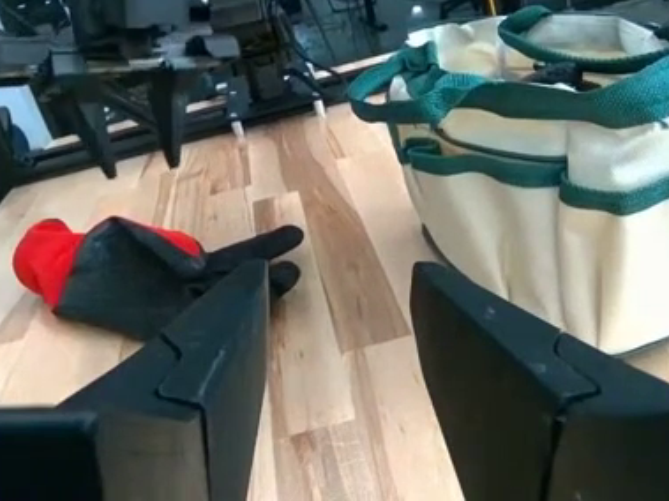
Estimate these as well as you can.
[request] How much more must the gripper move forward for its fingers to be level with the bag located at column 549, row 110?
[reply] 124 mm.
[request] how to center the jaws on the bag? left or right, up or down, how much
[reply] Right: 91 mm, up: 5 mm.
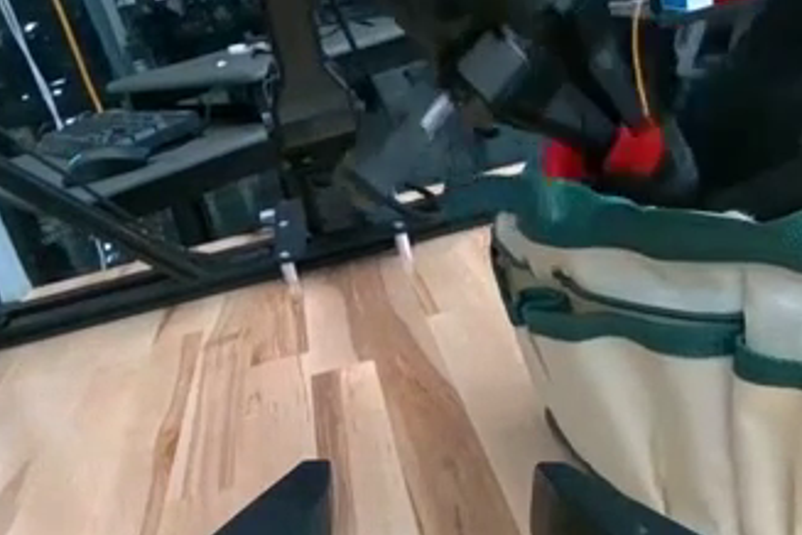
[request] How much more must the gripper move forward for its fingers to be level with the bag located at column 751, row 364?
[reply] 127 mm.
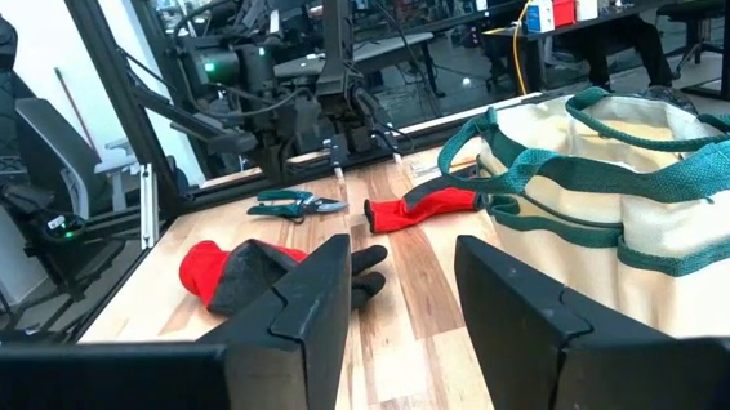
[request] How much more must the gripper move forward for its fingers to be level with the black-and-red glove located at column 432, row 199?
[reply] 375 mm.
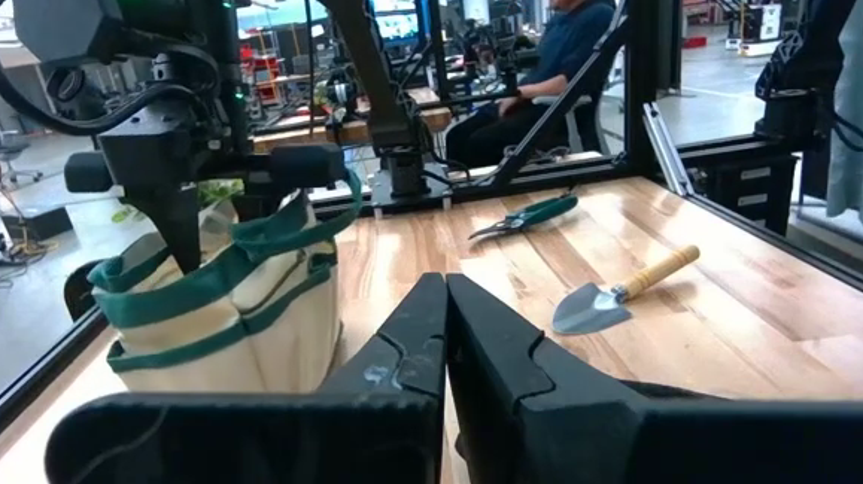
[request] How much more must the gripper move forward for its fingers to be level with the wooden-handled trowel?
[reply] 302 mm.
